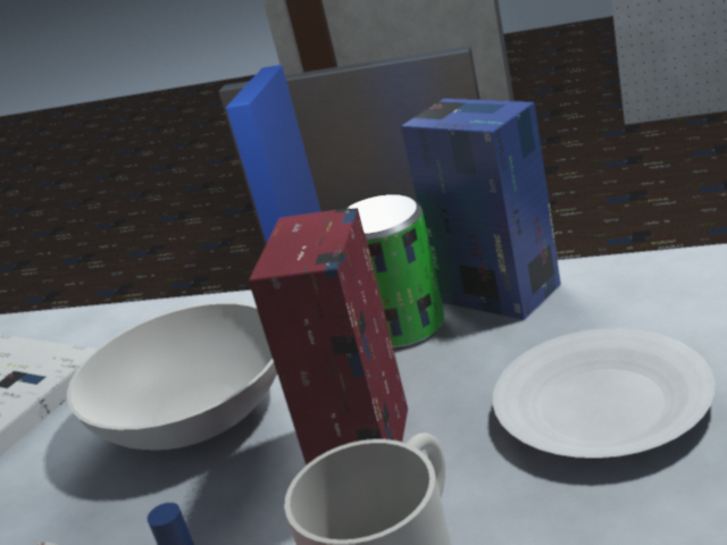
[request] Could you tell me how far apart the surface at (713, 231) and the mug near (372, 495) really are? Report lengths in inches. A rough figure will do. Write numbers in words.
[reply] Ninety-four inches.
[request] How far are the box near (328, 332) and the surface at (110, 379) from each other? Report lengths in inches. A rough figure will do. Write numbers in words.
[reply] Eleven inches.
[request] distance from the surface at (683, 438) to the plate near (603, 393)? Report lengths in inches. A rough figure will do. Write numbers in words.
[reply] Three inches.
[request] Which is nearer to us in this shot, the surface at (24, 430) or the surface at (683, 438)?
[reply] The surface at (683, 438).
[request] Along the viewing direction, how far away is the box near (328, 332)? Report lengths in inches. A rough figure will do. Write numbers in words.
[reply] Twenty-four inches.
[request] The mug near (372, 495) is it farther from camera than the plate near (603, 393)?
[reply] No.
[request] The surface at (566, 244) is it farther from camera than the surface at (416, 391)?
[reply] Yes.
